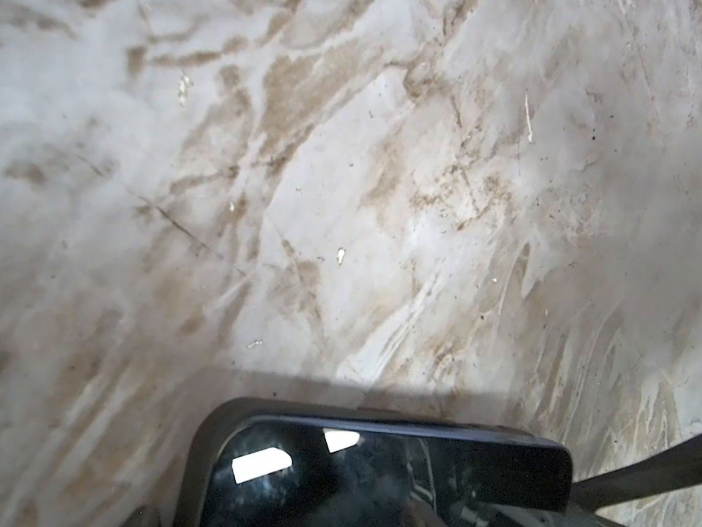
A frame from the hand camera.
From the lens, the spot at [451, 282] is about 157 mm away.
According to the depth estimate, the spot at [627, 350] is 249 mm from the camera.
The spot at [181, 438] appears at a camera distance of 92 mm.
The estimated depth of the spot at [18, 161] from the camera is 73 mm.
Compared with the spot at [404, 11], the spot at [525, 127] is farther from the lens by 44 mm.
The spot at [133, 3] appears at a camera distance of 88 mm.
